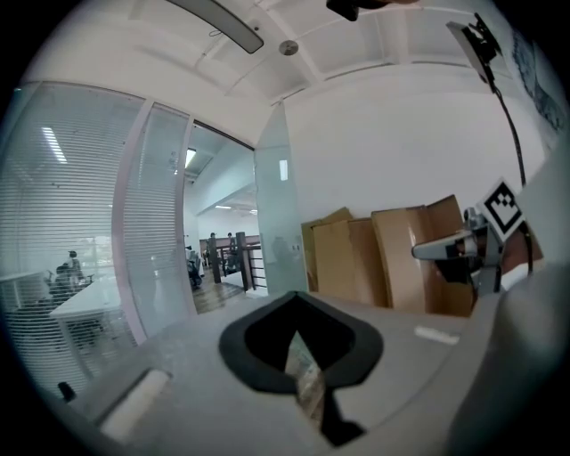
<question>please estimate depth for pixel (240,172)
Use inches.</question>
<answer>94.5 in</answer>
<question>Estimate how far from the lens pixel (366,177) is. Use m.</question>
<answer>1.136 m</answer>
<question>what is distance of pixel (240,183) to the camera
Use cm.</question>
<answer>241.6 cm</answer>
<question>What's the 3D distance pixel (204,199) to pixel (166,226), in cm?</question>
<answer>302.5 cm</answer>
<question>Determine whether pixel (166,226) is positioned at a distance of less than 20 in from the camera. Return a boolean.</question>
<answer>false</answer>
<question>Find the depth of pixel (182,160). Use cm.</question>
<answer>82.8 cm</answer>
